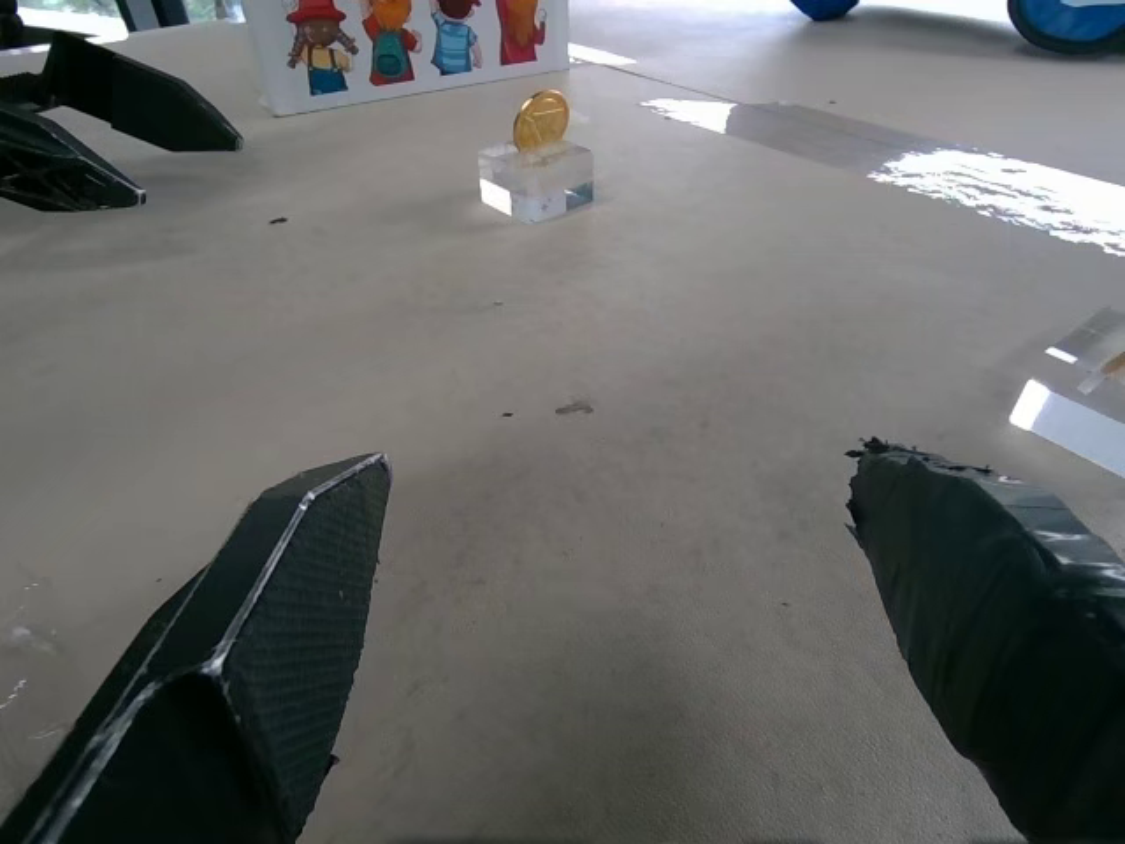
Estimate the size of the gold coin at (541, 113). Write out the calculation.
Physical size ~ 1.9 cm
Edge pixels: (541, 92), (541, 145)
Size in pixels = 145 - 92 = 53 px
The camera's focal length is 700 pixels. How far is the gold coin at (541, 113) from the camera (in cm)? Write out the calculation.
Distance from the camera = focal length * physical size / size in pixels = 700 * 1.9 / 53 = 25.1 cm
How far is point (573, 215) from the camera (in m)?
0.259
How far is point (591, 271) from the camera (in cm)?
22.6
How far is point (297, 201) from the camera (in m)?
0.276
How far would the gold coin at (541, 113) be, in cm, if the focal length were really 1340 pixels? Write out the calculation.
Distance from the camera = focal length * physical size / size in pixels = 1340 * 1.9 / 53 = 48.0 cm
